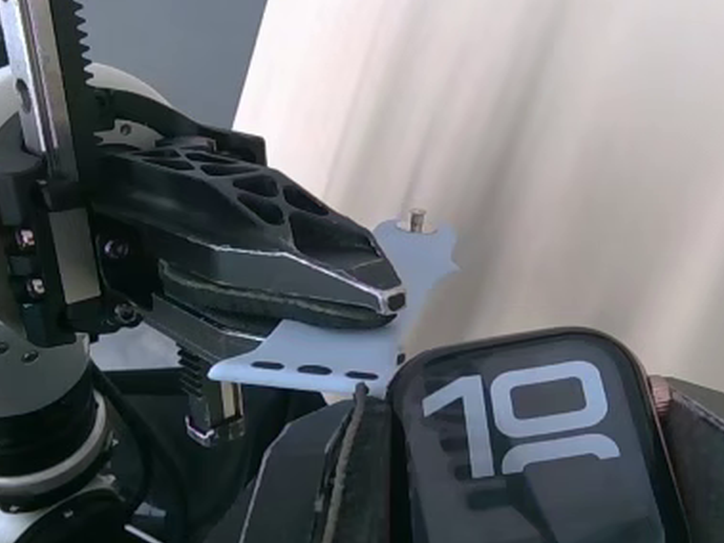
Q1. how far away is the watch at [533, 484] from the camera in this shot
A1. Seen from the camera, the watch at [533, 484] lies at a depth of 0.084 meters.

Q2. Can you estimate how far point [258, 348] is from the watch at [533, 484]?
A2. The real-world distance between the watch at [533, 484] and point [258, 348] is approximately 0.053 meters.

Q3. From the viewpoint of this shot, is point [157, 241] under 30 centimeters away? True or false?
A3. True

